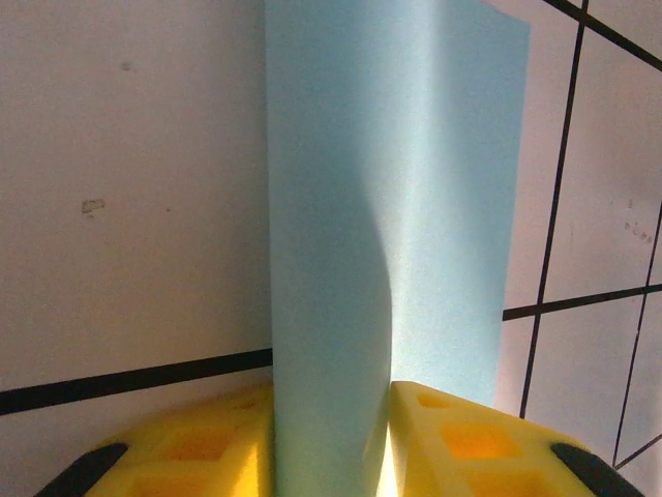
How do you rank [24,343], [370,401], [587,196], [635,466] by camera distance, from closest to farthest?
[24,343], [370,401], [587,196], [635,466]

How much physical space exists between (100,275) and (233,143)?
0.03 m

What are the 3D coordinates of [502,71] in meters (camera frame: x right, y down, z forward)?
(0.050, -0.051, 0.116)

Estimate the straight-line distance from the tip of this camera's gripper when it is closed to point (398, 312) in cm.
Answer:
2.8

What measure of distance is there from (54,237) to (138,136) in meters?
0.02

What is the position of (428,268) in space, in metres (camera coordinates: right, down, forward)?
(0.027, 0.005, 0.111)

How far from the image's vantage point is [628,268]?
0.19m

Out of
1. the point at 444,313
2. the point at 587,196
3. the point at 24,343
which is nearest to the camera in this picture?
the point at 24,343

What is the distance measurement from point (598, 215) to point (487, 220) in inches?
2.86

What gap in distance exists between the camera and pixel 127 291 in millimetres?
71

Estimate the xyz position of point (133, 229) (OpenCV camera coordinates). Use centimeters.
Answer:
(-3.4, -0.4, 7.0)

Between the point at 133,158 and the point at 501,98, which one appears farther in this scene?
the point at 501,98

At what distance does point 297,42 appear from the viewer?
78 mm

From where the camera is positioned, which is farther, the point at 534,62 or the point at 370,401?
the point at 534,62

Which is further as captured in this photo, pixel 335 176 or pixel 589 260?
pixel 589 260

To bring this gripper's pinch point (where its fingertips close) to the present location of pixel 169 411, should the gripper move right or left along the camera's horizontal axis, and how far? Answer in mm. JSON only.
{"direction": "left", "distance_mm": 32}

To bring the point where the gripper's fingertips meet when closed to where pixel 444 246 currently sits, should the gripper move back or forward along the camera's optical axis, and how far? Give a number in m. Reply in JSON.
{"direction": "forward", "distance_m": 0.019}

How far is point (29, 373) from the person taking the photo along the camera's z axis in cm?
6.5

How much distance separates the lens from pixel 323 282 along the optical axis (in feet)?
0.27

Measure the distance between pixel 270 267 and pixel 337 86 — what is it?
1.51 inches

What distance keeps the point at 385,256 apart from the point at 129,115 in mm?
58

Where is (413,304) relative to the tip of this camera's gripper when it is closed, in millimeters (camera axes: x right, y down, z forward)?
(21, -20, 16)

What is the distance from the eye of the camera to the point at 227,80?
0.245ft

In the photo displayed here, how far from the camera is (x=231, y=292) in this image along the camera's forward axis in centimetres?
8.2

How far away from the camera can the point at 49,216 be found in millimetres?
63

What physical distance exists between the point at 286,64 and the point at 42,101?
1.62 inches

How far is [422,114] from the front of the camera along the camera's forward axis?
0.331 ft
